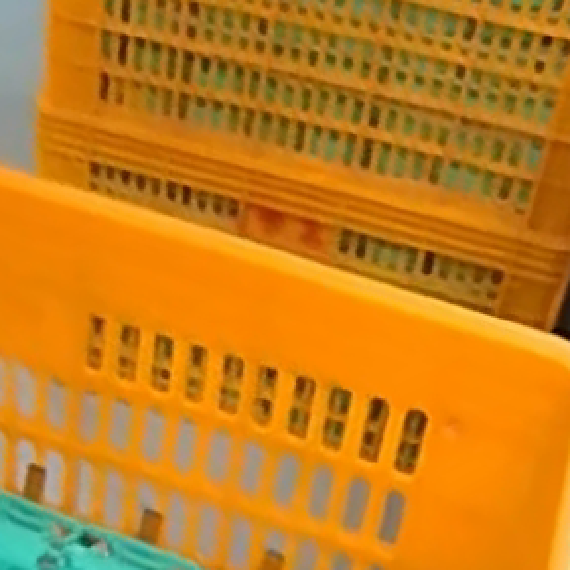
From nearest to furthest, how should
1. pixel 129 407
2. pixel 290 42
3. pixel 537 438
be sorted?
pixel 537 438
pixel 129 407
pixel 290 42

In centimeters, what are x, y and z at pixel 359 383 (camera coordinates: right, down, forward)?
(3.8, 5.0, 68.1)

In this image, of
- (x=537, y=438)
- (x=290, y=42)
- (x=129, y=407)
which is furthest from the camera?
(x=290, y=42)

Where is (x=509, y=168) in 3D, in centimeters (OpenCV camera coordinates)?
(24.4, -12.7, 146.0)

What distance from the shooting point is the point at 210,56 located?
149.2cm

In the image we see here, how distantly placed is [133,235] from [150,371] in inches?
3.47

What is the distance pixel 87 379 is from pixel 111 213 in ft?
0.371

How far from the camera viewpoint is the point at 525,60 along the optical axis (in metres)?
1.380

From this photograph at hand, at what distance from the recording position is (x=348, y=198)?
1.537 m

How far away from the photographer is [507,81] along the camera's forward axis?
1.405m

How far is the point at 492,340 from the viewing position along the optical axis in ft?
2.071

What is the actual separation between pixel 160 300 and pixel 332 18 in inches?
31.42

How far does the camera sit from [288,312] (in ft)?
2.194

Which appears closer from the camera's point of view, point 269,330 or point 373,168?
point 269,330

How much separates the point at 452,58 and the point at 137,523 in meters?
0.775

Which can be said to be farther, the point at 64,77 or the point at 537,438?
the point at 64,77

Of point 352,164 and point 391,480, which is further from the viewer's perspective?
point 352,164

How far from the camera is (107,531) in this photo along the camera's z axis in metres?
0.786

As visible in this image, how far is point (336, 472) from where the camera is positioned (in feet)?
2.344

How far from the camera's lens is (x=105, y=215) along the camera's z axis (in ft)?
2.184

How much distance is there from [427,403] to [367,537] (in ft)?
0.331

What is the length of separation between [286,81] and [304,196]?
144 mm

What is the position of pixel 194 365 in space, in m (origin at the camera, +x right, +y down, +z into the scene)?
(-0.048, 0.043, 0.709)
